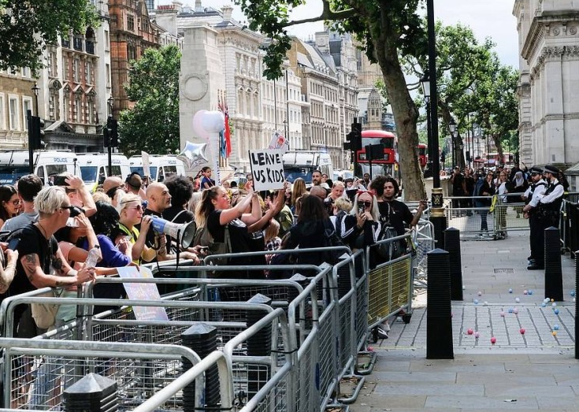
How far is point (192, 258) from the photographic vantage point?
889 cm

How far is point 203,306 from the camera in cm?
548

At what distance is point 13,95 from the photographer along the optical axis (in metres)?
65.2

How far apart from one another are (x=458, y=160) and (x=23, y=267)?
7261 cm

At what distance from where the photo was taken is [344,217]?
11074 mm

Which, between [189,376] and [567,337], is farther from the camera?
[567,337]

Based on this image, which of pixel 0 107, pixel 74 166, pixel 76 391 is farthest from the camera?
pixel 0 107

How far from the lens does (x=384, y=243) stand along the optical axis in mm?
11483

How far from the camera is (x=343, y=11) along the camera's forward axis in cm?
2521

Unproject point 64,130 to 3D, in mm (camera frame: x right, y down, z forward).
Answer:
(-16144, -5438, 75707)

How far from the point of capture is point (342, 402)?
26.7 ft

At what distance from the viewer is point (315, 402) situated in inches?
265

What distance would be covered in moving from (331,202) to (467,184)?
2511 cm

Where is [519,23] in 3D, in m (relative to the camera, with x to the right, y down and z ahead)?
(16.28, -12.94, 74.28)

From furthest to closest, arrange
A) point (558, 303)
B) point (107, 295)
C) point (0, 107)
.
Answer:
point (0, 107)
point (558, 303)
point (107, 295)

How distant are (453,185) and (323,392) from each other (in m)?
29.1

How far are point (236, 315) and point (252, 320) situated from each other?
8.04 feet

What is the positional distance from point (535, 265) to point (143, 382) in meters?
14.4

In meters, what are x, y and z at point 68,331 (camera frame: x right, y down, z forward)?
(-1.32, 0.75, 6.29)

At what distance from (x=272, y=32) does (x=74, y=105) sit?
187 feet

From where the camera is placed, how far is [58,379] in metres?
5.63

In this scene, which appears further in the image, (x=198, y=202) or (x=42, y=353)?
(x=198, y=202)

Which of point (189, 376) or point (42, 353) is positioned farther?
point (42, 353)
